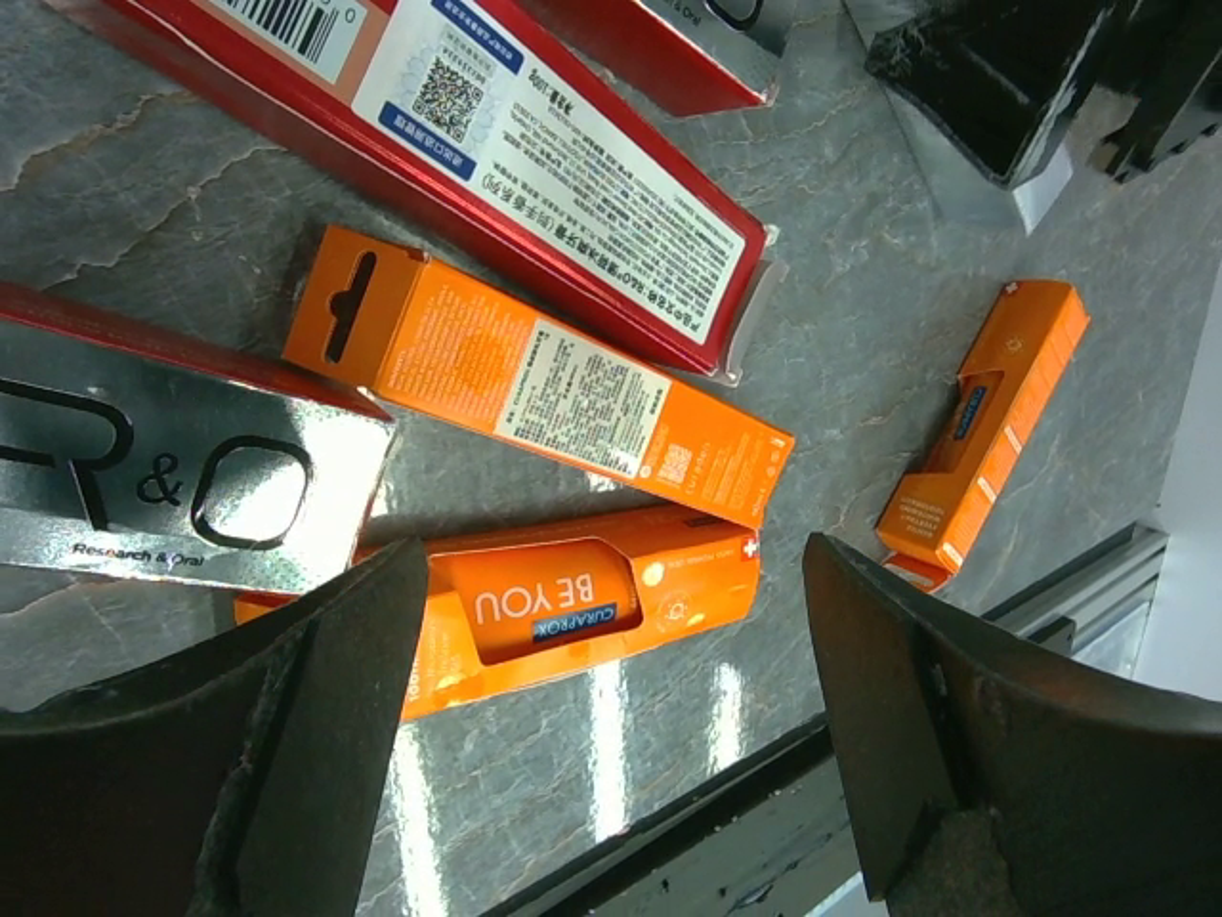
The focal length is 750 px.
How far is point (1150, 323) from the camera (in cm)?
55.1
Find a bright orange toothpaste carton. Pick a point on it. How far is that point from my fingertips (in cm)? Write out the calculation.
Where the fingertips would meet: pixel (613, 555), depth ≈ 14.9 cm
Bright orange toothpaste carton: pixel (531, 606), depth ≈ 24.0 cm
Forward = object depth - fingertip depth = 24.0 - 14.9 = 9.1 cm
Right of the fingertips ≈ -2.7 cm
Down from the fingertips ≈ 2.8 cm
Straight-line distance = sqrt(forward^2 + right^2 + down^2) = sqrt(9.1^2 + (-2.7)^2 + 2.8^2) = 9.9 cm
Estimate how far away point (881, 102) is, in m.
0.31
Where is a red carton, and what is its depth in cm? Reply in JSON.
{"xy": [447, 106], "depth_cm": 16.6}
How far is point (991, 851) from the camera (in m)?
0.07
